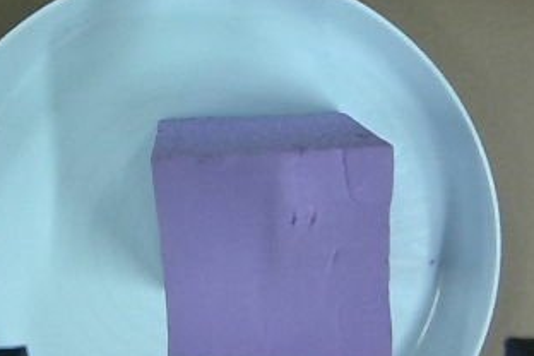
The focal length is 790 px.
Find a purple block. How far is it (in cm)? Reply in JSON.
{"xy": [276, 247], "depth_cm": 20.9}
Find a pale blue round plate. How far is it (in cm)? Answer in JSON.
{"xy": [45, 197], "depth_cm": 26.5}
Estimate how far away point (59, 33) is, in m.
0.255
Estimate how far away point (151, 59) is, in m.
0.260
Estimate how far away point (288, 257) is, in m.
0.209
